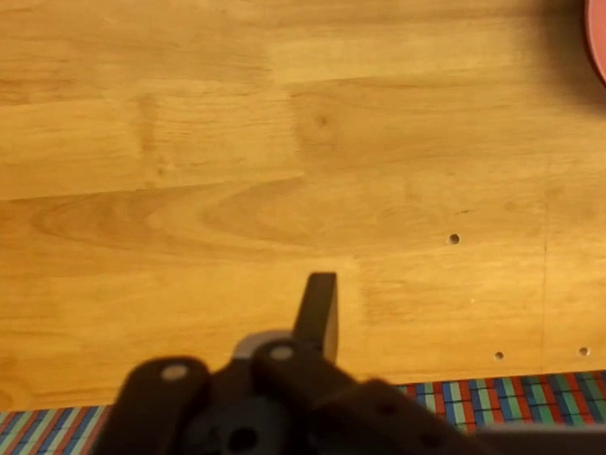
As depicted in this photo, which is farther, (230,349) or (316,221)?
(230,349)

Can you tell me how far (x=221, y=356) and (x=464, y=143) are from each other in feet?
0.991

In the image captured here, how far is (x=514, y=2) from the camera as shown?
0.423m

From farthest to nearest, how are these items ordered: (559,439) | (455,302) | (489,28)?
1. (455,302)
2. (489,28)
3. (559,439)

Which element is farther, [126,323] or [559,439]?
[126,323]

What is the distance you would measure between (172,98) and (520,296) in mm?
340

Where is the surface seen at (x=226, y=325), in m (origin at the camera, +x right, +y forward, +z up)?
(-0.069, 0.568, -0.091)

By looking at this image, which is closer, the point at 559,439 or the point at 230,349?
the point at 559,439

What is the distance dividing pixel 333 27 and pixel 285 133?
9.1 centimetres

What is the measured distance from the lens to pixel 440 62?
1.468ft

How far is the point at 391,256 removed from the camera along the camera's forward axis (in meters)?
0.519

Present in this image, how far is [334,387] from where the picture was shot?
0.101 m

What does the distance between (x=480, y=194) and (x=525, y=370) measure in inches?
7.46

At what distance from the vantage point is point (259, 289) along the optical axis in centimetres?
54.9

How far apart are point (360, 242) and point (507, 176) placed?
137 mm

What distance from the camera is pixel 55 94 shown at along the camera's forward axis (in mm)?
497

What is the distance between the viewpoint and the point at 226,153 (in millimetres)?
500

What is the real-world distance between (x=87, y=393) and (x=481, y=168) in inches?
17.15

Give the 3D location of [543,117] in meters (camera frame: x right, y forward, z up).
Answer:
(0.191, 0.454, 0.088)

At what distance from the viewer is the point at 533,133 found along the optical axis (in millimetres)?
460

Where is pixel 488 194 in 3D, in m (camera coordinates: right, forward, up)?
(0.155, 0.484, 0.028)

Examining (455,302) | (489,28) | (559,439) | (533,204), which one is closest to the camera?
(559,439)

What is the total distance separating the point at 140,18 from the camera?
18.29 inches
